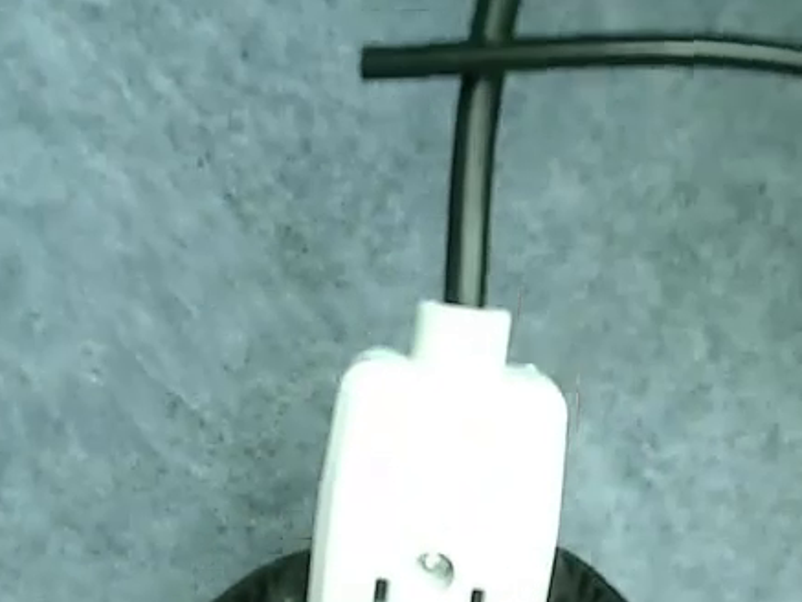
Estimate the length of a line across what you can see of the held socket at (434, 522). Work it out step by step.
Real size: about 3.3 cm
Edge pixels: (315, 509), (556, 536)
Apparent size = sqrt((556 - 315)^2 + (536 - 509)^2) = 243 px
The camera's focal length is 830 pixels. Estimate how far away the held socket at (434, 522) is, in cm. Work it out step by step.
Distance from the camera = focal length * real size / apparent size = 830 * 3.3 / 243 = 11.3 cm
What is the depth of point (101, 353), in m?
0.162
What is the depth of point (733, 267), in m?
0.161
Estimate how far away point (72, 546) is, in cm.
17.7
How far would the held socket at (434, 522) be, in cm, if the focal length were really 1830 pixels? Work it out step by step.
Distance from the camera = focal length * real size / apparent size = 1830 * 3.3 / 243 = 24.9 cm
